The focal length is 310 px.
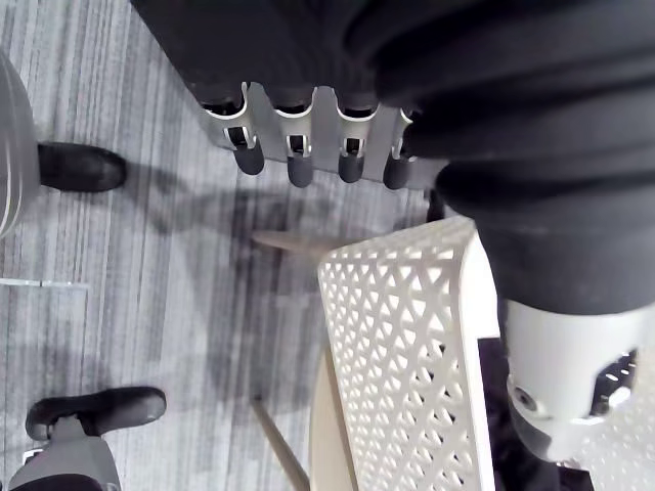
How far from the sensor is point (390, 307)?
0.14 meters

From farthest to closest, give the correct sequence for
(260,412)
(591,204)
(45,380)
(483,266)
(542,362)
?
(260,412) > (45,380) > (483,266) > (542,362) > (591,204)

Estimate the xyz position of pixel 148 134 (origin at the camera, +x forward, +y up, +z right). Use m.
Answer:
(0.526, 0.202, -0.313)

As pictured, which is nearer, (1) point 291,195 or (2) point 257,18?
(2) point 257,18

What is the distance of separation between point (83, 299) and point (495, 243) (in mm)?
621

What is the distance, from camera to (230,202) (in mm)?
590

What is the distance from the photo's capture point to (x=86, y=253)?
499 mm

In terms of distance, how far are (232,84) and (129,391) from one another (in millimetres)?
601

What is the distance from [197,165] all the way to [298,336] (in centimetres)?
38.9

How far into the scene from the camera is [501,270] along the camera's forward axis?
0.07 metres

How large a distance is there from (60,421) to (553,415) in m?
0.65

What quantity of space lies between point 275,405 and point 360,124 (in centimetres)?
64.3

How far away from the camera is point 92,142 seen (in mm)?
494

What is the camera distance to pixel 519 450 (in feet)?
0.72

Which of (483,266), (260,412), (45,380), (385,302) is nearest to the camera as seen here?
(483,266)

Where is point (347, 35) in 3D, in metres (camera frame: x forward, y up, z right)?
(0.064, 0.045, 0.003)

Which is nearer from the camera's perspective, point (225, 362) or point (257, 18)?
point (257, 18)

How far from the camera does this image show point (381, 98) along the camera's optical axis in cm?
7.3

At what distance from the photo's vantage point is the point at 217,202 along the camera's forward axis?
579 mm

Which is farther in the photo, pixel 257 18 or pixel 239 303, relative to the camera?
pixel 239 303

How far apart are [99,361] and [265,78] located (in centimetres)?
60.4

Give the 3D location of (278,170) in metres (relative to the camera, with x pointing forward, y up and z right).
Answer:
(0.626, 0.170, -0.113)

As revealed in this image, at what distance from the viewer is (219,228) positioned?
0.58 meters
